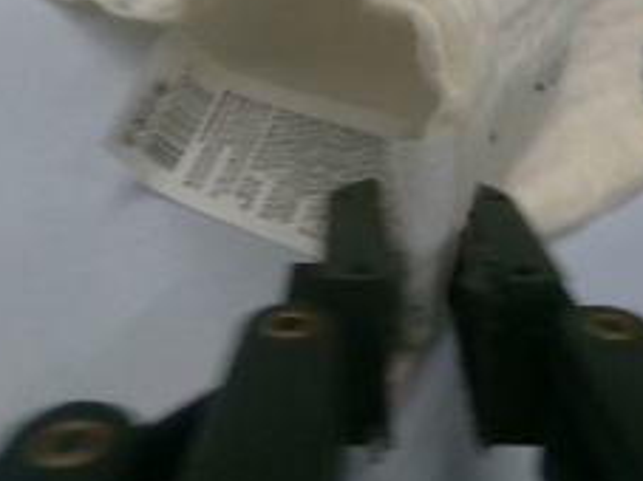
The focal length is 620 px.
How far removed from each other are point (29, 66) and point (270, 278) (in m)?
0.070

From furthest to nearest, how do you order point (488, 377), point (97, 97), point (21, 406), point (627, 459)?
1. point (97, 97)
2. point (21, 406)
3. point (488, 377)
4. point (627, 459)

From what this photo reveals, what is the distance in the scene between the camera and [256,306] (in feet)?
0.348

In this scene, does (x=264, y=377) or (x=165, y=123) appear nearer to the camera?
(x=264, y=377)

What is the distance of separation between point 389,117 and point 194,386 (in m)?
0.058

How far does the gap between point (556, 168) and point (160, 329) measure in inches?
3.12

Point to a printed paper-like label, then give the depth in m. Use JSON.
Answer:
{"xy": [247, 157], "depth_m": 0.108}

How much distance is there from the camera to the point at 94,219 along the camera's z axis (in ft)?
0.385

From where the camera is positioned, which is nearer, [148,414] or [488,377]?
[488,377]

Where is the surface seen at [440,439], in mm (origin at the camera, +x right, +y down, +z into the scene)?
(21, 35, 105)

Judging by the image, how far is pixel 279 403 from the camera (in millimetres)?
62

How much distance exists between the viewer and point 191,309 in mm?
112

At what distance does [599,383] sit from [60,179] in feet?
0.329

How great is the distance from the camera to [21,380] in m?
0.106

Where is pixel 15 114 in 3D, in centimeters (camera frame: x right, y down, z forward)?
(-5.9, -2.4, 12.4)

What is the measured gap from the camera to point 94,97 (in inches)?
5.01

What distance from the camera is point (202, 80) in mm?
115

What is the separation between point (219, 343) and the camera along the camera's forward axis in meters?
0.110
